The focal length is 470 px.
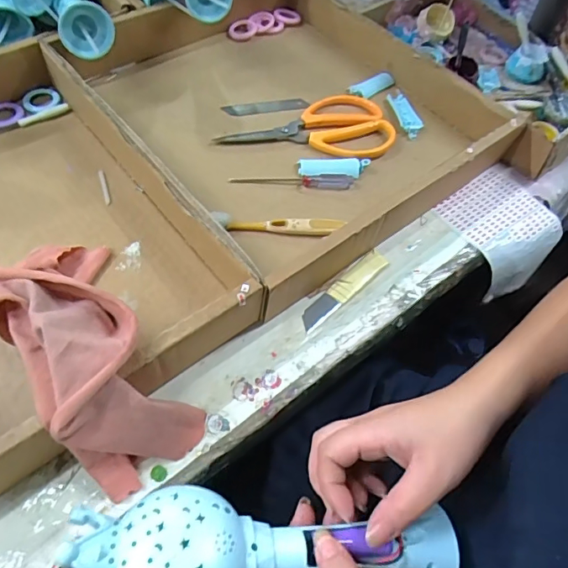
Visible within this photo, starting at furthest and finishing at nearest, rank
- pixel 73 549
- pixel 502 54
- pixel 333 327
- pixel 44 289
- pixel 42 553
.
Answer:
1. pixel 502 54
2. pixel 333 327
3. pixel 44 289
4. pixel 42 553
5. pixel 73 549

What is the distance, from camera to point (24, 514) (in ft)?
1.00

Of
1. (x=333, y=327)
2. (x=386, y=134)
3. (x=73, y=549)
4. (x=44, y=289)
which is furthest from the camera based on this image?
(x=386, y=134)

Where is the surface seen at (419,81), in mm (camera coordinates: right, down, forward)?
(159, -239, 552)

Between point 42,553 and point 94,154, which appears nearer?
point 42,553

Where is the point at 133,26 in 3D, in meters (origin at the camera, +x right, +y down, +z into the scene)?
(-0.170, -0.290, 0.522)

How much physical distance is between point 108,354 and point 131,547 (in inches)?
4.16

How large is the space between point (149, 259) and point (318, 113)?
0.823 ft

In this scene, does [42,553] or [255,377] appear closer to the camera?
[42,553]

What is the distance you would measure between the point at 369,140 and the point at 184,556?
422 mm

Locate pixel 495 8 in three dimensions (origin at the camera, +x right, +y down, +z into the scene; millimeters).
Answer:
(284, -370, 630)

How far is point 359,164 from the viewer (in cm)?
48.1

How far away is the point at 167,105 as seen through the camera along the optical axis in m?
0.51

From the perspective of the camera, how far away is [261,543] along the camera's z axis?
0.939 feet

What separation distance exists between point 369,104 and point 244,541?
0.46 m

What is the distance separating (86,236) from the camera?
41.5cm

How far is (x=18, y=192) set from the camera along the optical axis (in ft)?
1.43

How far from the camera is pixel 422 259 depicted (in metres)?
0.45

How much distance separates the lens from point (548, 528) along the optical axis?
0.788 feet

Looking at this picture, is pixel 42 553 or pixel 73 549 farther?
pixel 42 553

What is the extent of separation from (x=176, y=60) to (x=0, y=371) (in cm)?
39.7

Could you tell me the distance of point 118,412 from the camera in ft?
0.95

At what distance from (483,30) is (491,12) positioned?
0.04 m
